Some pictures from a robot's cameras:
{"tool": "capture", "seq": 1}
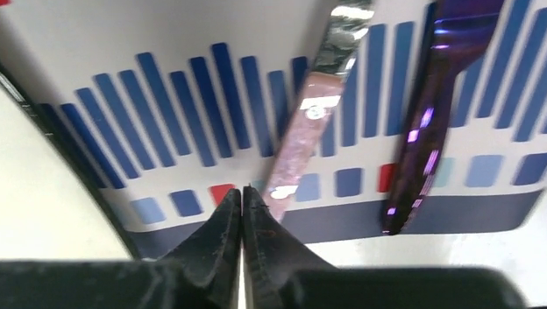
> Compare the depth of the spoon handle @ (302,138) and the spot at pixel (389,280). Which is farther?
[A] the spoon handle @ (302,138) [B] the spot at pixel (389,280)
[A] the spoon handle @ (302,138)
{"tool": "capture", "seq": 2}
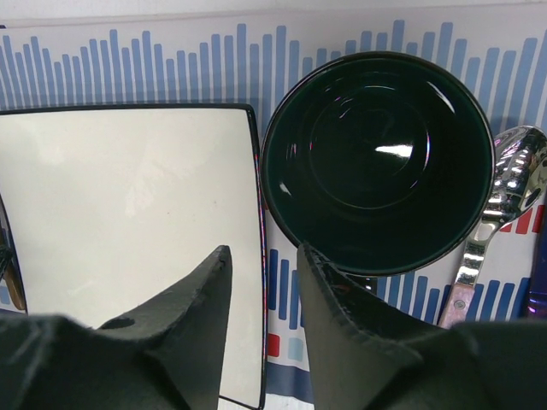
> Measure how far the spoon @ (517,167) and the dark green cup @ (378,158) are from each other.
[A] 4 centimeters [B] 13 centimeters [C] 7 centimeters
[C] 7 centimeters
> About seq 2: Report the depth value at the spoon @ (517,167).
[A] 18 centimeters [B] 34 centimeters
[A] 18 centimeters
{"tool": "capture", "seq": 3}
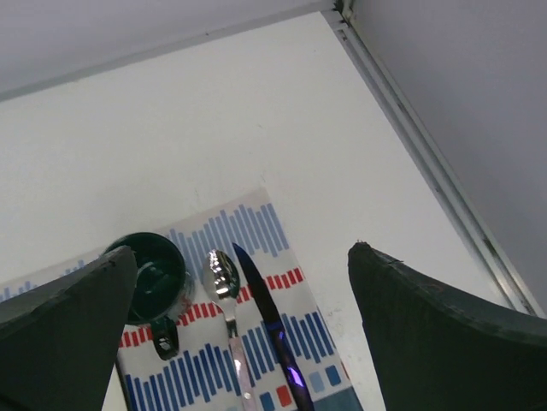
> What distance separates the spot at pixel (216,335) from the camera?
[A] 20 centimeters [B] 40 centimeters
[B] 40 centimeters
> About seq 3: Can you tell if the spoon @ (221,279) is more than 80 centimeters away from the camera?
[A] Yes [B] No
[B] No
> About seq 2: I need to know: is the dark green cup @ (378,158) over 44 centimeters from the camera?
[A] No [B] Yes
[A] No
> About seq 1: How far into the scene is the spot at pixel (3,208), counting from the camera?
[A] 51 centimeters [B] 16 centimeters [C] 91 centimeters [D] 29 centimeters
[B] 16 centimeters
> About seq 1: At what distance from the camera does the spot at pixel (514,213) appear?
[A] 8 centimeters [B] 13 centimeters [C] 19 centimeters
[C] 19 centimeters
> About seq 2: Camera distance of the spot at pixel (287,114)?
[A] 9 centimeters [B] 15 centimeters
[B] 15 centimeters
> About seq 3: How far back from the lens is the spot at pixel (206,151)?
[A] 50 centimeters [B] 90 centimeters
[A] 50 centimeters
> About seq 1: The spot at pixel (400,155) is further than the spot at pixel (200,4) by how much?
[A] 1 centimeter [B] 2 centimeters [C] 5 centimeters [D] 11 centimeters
[C] 5 centimeters
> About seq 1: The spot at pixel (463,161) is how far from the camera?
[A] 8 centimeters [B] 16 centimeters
[B] 16 centimeters
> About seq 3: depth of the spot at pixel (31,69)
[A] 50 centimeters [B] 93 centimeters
[A] 50 centimeters
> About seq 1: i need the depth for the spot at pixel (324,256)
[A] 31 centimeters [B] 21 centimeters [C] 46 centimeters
[B] 21 centimeters
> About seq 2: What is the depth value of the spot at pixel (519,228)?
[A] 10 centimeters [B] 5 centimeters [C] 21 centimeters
[C] 21 centimeters
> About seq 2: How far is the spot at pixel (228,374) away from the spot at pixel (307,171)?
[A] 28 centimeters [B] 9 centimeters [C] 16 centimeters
[C] 16 centimeters
